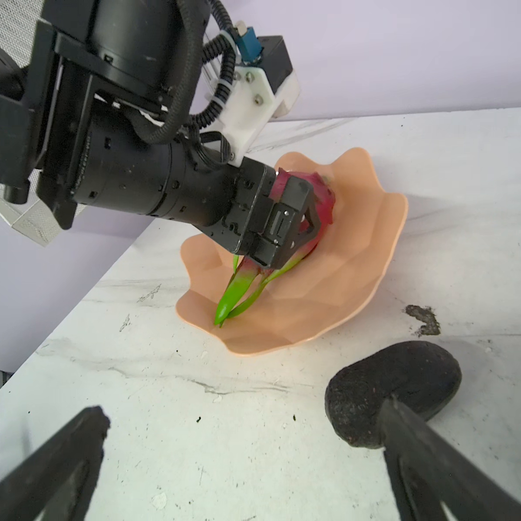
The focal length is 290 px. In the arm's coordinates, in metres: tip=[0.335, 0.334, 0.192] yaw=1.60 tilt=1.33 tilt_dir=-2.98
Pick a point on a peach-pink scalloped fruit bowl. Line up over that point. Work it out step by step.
Peach-pink scalloped fruit bowl: pixel (323, 291)
Spot straight below the gripper: (359, 514)
Offset right in the picture ≈ 0.015 m, after correcting for the viewing angle (in raw pixels, the point is left of the landing spot)
Offset up in the picture ≈ 0.166 m
Picture right, in the arm's axes = (cos(yaw), sin(yaw)) = (cos(1.60), sin(1.60)) = (-0.029, 1.000)
Picture up, in the arm's axes = (-sin(yaw), cos(yaw)) = (-1.000, -0.029)
Move = offset right · picture right + offset up · picture up = 0.015 · (-0.029, 1.000) + 0.166 · (-1.000, -0.029) = (-0.166, 0.010) m
New position = tip + move = (0.335, 0.334) + (-0.166, 0.010) = (0.169, 0.344) m
Length of the move = √((-0.166)² + 0.010²) = 0.166 m
Lined up to begin with (within 0.02 m)? 0.166 ≥ 0.02, so no
